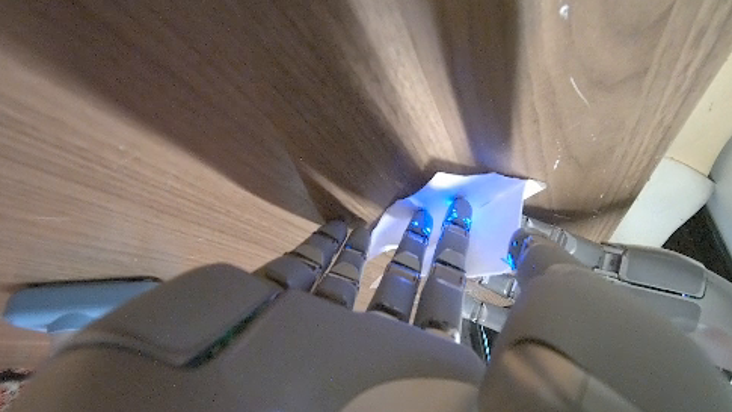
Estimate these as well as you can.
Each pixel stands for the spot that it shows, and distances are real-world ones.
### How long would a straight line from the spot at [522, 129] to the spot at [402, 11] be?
The distance is about 7.6 cm.

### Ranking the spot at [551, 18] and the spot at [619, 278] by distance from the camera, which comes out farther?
The spot at [619, 278] is deeper.

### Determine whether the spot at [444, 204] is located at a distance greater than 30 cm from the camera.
no

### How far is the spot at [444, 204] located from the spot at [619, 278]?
Looks like 14.0 cm.

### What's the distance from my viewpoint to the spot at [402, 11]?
It's roughly 9.3 cm from the lens.

